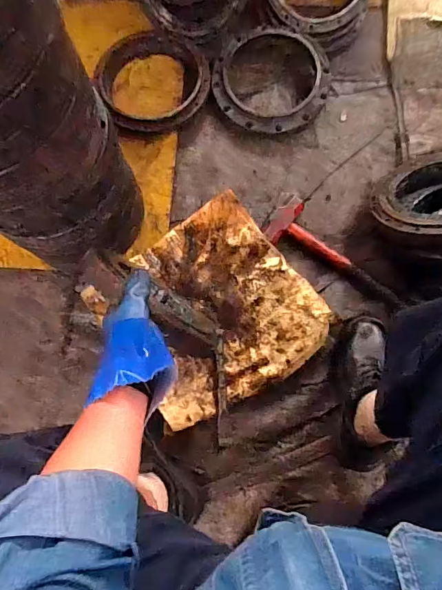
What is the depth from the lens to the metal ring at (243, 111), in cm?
83.1
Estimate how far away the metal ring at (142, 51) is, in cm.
83.5
